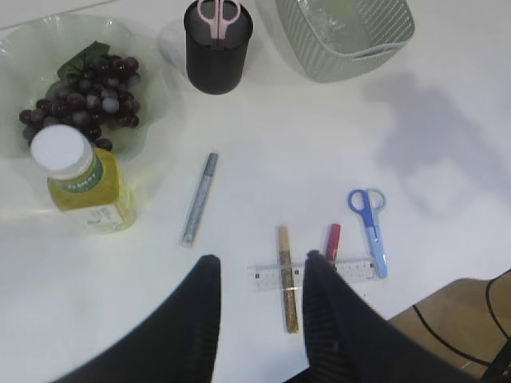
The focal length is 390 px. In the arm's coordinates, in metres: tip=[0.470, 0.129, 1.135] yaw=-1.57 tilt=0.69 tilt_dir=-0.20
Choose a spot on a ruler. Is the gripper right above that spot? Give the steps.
Ruler: at (271, 276)
Where the gripper would land: (207, 298)
Gap right in the picture: about 0.078 m
Gap up in the picture: about 0.026 m
Picture right, in the arm's axes = (cos(yaw), sin(yaw)) = (cos(-1.57), sin(-1.57)) = (0.001, -1.000)
Picture up, in the arm's axes = (-sin(yaw), cos(yaw)) = (1.000, 0.001)
Move = gap right * picture right + gap up * picture up = 0.078 * (0.001, -1.000) + 0.026 * (1.000, 0.001) = (0.026, -0.078) m
Goal = tip + move = (0.470, 0.129) + (0.026, -0.078) = (0.496, 0.051) m
Length of the move = sqrt(0.026^2 + (-0.078)^2) = 0.082 m
Lined up (within 0.02 m)? 0.082 >= 0.02, so no
